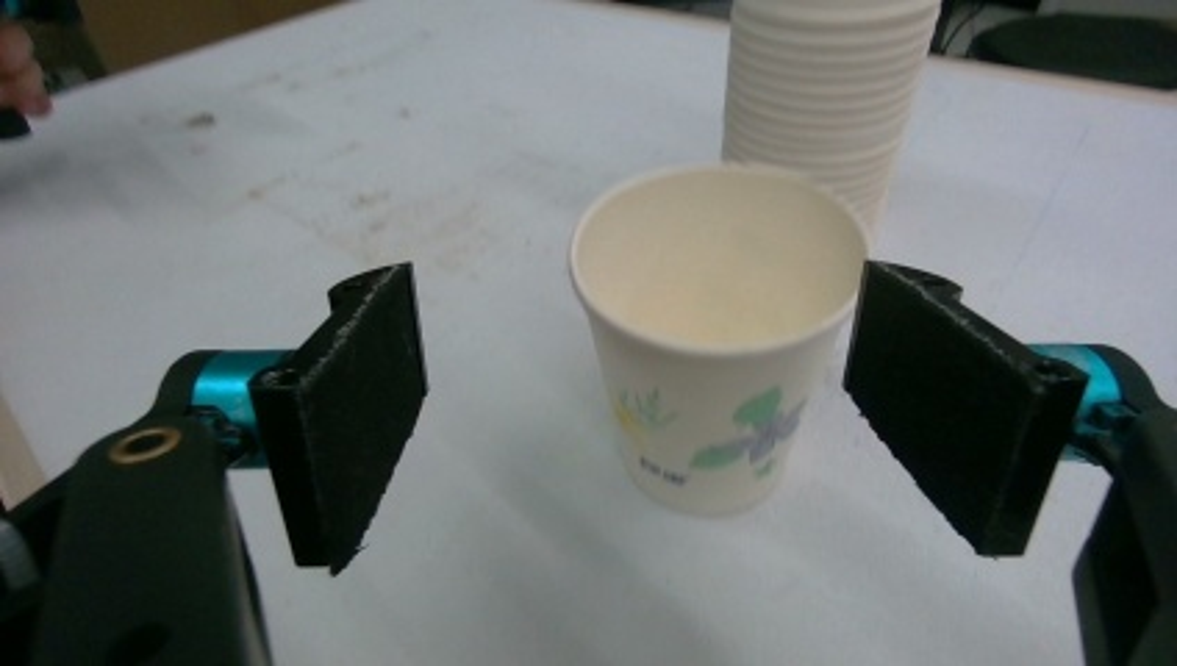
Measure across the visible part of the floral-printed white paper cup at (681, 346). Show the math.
Real size ≈ 9.4 cm
Opposite edges: (629, 470), (757, 166)
Apparent size = √((757 - 629)² + (470 - 166)²) = 330 px
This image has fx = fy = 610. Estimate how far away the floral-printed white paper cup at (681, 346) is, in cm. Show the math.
Distance from the camera = focal length × real size / apparent size = 610 × 9.4 / 330 = 17.4 cm
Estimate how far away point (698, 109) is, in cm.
38.1
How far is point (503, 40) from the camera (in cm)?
51.2
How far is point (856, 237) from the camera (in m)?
0.15
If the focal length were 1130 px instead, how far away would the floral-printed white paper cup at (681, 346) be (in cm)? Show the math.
Distance from the camera = focal length × real size / apparent size = 1130 × 9.4 / 330 = 32.2 cm
